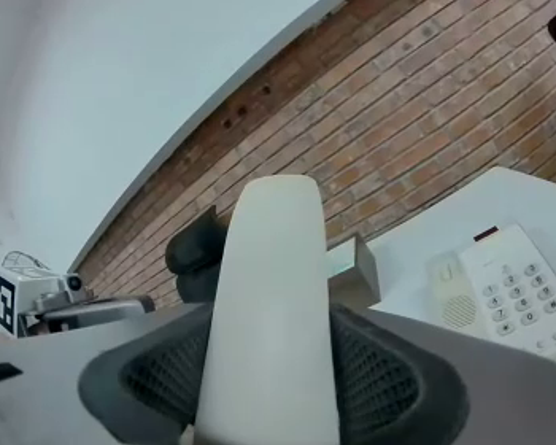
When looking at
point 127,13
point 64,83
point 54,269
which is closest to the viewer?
point 127,13

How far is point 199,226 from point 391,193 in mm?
680

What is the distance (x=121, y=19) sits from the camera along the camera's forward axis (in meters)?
0.685

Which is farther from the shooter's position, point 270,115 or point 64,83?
point 64,83

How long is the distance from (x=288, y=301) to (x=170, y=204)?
1.086m

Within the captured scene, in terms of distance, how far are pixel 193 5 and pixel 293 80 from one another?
0.449m

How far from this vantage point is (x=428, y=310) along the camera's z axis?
1.211 ft

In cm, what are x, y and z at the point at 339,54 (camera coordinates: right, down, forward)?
(20.3, -53.7, 65.3)

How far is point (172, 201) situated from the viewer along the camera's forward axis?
1.050 meters

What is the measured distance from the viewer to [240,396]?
81 mm

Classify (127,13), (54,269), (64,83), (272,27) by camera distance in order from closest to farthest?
(272,27) → (127,13) → (64,83) → (54,269)

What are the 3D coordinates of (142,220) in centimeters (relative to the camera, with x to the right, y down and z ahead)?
(-70.9, 0.1, 115.9)

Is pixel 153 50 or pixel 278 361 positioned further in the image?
pixel 153 50

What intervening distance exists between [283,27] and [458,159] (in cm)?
66.9

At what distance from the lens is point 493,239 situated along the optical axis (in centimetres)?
29.2

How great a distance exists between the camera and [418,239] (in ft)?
1.933

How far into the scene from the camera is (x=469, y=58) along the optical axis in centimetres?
52.4

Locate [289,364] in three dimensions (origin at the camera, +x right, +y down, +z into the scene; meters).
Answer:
(0.005, 0.056, 0.090)

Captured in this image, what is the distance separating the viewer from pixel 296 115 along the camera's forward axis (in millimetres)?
762

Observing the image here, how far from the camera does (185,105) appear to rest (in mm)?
729

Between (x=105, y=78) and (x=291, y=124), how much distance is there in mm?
853

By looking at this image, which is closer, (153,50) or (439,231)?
(439,231)

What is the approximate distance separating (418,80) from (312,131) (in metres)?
0.382
